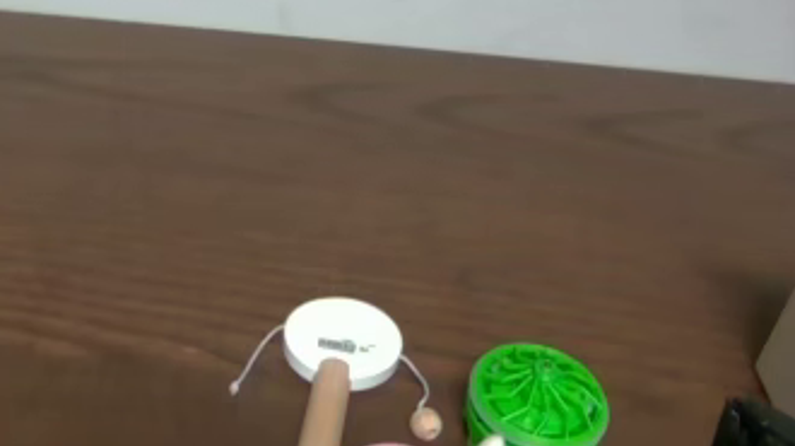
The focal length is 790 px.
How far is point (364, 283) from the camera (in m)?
0.376
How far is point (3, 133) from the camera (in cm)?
46.9
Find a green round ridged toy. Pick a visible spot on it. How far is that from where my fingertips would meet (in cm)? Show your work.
Where the fingertips would meet: at (316, 440), depth ≈ 9.5 cm
Green round ridged toy: at (536, 394), depth ≈ 29.1 cm
Ahead = object depth - fingertip depth = 29.1 - 9.5 = 19.6 cm
Right of the fingertips ≈ 8.0 cm
Down from the fingertips ≈ 5.2 cm
Total distance = sqrt(ahead^2 + right^2 + down^2) = sqrt(19.6^2 + 8.0^2 + 5.2^2) = 21.8 cm
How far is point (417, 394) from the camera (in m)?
0.319
